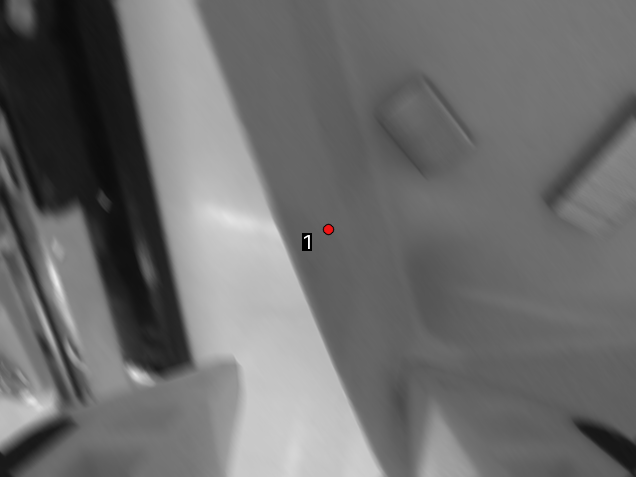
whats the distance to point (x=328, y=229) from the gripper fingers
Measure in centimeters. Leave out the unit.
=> 4.0
